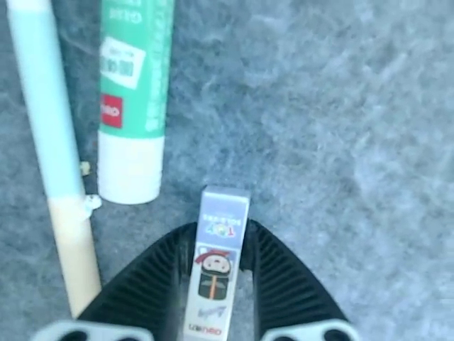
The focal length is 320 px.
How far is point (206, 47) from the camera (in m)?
0.101
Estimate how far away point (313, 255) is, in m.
0.124
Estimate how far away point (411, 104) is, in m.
0.105
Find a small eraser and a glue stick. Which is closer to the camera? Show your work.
Small eraser: at (211, 291), depth ≈ 11.1 cm
Glue stick: at (135, 91), depth ≈ 8.9 cm
Compare the depths: 8.9 < 11.1
Answer: glue stick
